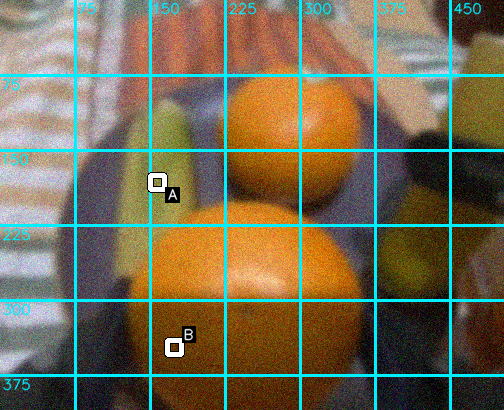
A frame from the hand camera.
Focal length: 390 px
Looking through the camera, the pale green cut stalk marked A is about 15.7 cm away.
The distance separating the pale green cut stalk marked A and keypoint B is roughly 8.8 cm.
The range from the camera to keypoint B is 8.3 cm.
